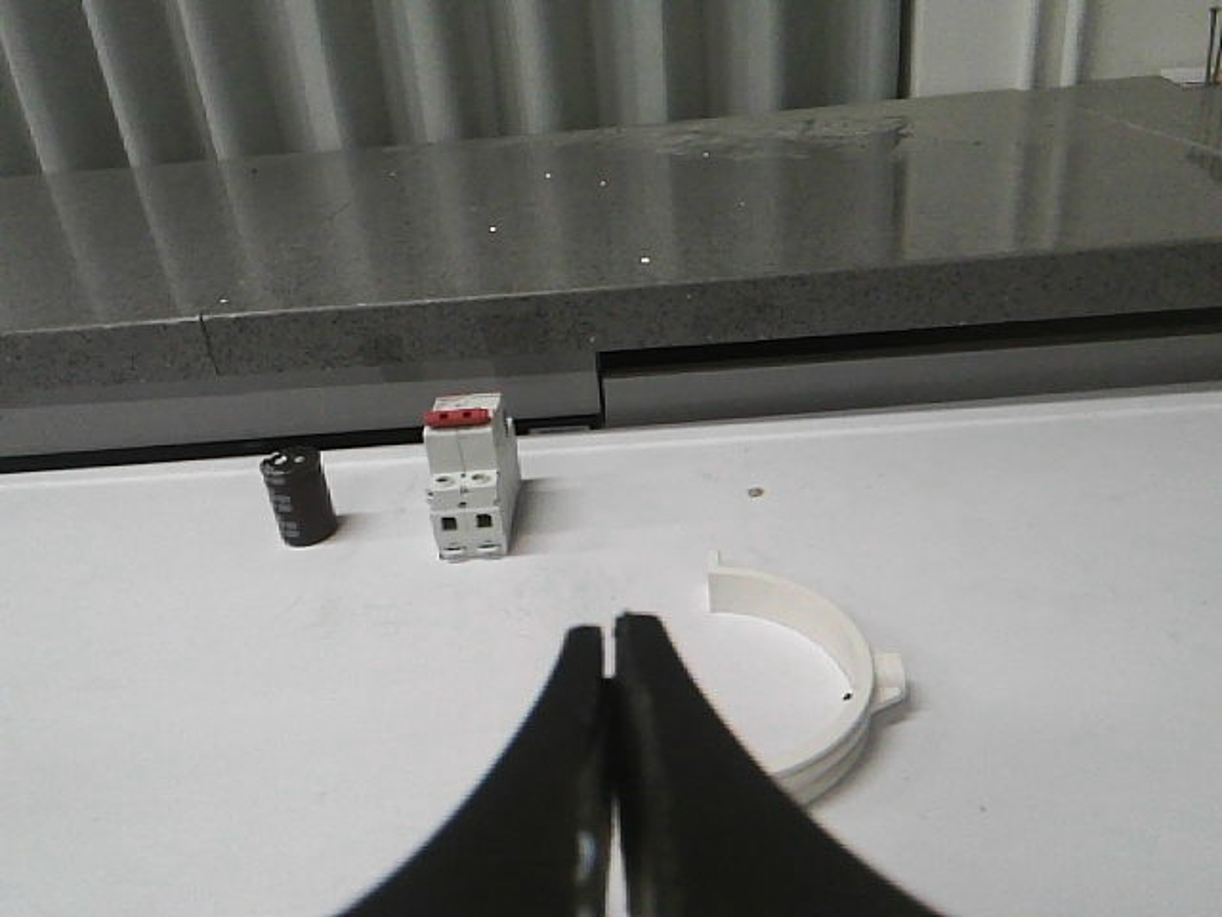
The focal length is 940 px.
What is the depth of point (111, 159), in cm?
110.0
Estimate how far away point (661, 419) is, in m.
0.601
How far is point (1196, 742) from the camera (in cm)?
33.3
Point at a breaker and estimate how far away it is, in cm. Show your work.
Pixel: (468, 428)
Opposite edges: (468, 394), (478, 556)
Span in the image = sqrt((478 - 468)^2 + (556 - 394)^2) = 162 px
Actual span ≈ 8.3 cm
Distance from the camera = focal length * actual span / span in the image = 940 * 8.3 / 162 = 48.2 cm
